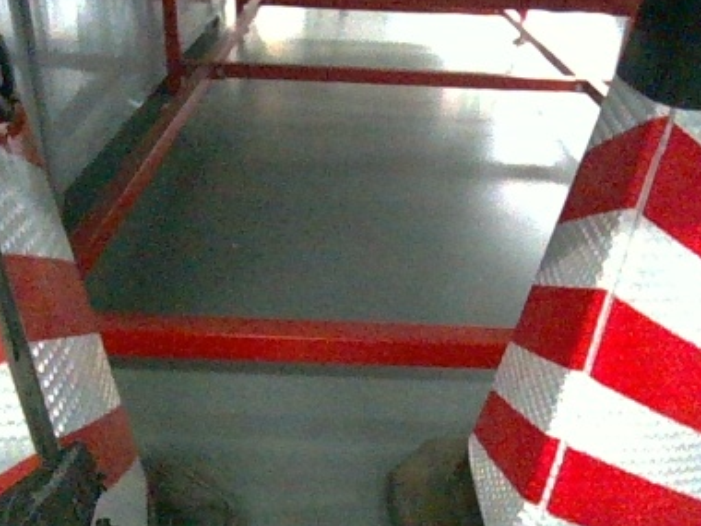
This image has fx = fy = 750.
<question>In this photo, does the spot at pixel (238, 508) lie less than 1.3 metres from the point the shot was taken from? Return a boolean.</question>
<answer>True</answer>
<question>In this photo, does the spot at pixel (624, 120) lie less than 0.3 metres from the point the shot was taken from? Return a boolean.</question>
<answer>False</answer>
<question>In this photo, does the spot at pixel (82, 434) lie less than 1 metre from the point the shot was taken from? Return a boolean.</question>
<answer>True</answer>
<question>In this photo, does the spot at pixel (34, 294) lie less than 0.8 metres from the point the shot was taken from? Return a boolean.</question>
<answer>True</answer>
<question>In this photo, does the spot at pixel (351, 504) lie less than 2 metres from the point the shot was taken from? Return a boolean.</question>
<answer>True</answer>
